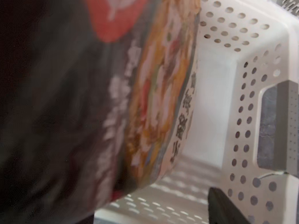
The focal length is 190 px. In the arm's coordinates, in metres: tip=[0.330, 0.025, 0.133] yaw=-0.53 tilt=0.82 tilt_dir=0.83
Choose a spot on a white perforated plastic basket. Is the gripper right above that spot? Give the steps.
White perforated plastic basket: at (244, 130)
Where the gripper would land: (125, 181)
Offset right in the image: about 0.128 m
Offset up in the image: about 0.049 m
Image right, in the arm's axes = (cos(yaw), sin(yaw)) = (cos(-0.53), sin(-0.53)) = (0.863, -0.506)
Image up, in the arm's axes = (-sin(yaw), cos(yaw)) = (0.506, 0.863)
Move = offset right * image right + offset up * image up = 0.128 * (0.863, -0.506) + 0.049 * (0.506, 0.863) = (0.135, -0.022) m
Target = tip + move = (0.330, 0.025) + (0.135, -0.022) = (0.465, 0.003) m
Length of the move = sqrt(0.135^2 + (-0.022)^2) = 0.137 m
Lined up (within 0.02 m)? 0.137 >= 0.02, so no
